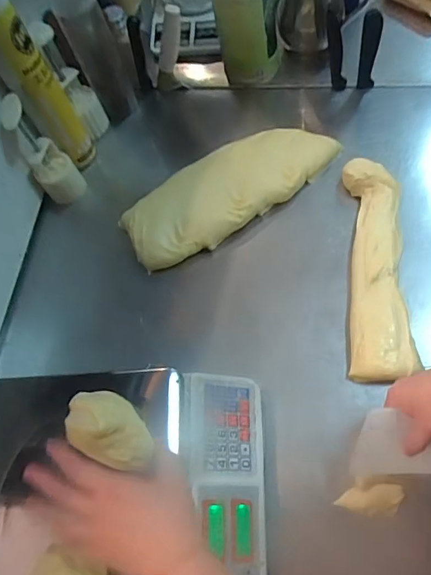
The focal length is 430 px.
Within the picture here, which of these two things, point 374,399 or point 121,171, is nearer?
point 374,399

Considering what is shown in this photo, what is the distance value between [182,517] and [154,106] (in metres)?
0.741

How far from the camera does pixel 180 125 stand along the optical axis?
2.962 ft

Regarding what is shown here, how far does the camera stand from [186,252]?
691 millimetres

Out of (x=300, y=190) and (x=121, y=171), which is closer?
(x=300, y=190)

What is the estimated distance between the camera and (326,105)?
809 millimetres

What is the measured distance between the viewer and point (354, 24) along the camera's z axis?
77.6cm

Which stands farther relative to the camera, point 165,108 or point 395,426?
point 165,108

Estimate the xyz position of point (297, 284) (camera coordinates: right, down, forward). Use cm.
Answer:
(12.5, 0.0, 64.5)

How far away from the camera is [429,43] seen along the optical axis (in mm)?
803

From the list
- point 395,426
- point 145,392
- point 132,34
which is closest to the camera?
point 395,426

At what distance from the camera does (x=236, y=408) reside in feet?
1.765

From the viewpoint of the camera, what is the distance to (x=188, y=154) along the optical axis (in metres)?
0.944

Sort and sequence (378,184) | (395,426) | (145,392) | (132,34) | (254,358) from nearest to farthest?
(395,426) → (145,392) → (254,358) → (378,184) → (132,34)

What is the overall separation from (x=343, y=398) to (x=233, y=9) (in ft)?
1.953

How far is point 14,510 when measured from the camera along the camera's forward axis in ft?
1.475

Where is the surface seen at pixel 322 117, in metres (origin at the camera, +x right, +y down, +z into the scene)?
(0.192, -0.287, 0.806)

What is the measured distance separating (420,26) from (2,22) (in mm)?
648

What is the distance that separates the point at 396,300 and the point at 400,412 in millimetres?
194

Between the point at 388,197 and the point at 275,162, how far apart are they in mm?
187

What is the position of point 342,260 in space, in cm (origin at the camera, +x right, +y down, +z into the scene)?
(19.7, -3.7, 65.9)

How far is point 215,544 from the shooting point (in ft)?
1.441

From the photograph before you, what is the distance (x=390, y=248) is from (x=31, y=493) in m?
0.558
